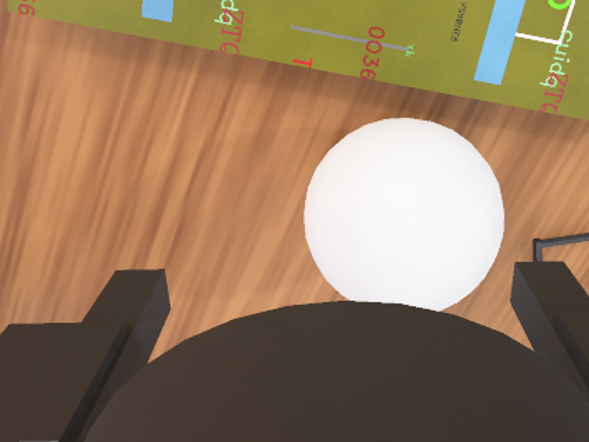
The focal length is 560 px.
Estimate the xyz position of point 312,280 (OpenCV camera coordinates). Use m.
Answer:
(0.008, 0.025, 0.241)

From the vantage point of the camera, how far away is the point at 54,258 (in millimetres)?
241

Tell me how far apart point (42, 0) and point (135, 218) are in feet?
0.286

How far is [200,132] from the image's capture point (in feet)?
0.705

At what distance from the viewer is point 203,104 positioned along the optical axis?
0.689 feet

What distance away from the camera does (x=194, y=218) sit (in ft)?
0.756

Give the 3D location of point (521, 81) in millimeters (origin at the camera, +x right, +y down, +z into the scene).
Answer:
(77, -47, 182)

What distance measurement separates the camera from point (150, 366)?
0.064 meters

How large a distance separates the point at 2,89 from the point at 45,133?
0.021m

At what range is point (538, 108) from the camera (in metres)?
0.186

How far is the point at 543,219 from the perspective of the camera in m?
0.224

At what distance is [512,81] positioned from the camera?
0.182 meters

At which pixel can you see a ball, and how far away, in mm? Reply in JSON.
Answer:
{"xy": [403, 215], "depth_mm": 157}
